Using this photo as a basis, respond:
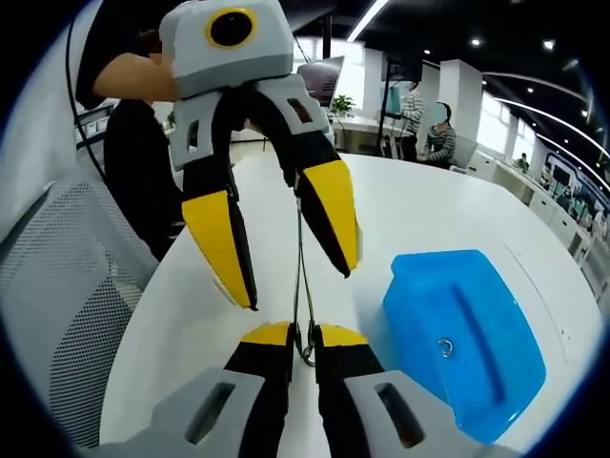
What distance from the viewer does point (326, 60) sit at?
57.5 cm

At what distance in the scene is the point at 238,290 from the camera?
7.2cm

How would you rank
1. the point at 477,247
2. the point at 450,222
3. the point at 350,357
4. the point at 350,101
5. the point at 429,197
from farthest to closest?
the point at 350,101 > the point at 429,197 > the point at 450,222 > the point at 477,247 > the point at 350,357

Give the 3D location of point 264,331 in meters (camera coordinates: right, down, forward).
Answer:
(-0.021, 0.049, 0.091)

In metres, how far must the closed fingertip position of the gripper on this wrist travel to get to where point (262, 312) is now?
0.057

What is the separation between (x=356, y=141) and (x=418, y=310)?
297.0 centimetres

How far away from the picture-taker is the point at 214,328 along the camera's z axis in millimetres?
144

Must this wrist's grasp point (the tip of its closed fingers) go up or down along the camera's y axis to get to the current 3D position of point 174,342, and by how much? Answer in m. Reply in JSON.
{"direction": "down", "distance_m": 0.031}

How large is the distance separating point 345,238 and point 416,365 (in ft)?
0.358

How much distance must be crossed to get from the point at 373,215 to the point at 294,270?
0.165 meters

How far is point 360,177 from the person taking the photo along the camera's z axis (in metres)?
0.434

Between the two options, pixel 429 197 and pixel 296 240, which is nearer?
pixel 296 240

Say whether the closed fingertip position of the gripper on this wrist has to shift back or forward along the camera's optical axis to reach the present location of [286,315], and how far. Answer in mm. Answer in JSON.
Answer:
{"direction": "forward", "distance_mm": 37}

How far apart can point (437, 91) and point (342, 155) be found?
4.512 meters

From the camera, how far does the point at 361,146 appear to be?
2.602 metres

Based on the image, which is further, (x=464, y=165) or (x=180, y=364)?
(x=464, y=165)

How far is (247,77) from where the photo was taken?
94 millimetres

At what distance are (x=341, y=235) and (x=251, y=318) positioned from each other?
0.121m

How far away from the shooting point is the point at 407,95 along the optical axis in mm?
1339

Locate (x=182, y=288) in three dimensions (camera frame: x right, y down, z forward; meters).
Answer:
(-0.127, 0.057, 0.173)

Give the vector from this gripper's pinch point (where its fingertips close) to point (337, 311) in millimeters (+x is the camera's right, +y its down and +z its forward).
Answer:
(24, 8, 42)

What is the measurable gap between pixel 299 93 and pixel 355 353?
5.54 inches

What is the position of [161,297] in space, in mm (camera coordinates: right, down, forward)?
(-149, 66, 160)

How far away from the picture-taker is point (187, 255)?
21.3 centimetres

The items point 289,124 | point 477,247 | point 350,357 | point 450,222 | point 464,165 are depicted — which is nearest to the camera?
point 350,357

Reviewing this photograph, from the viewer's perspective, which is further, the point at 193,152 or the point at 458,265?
the point at 458,265

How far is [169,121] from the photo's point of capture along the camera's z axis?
2.508 metres
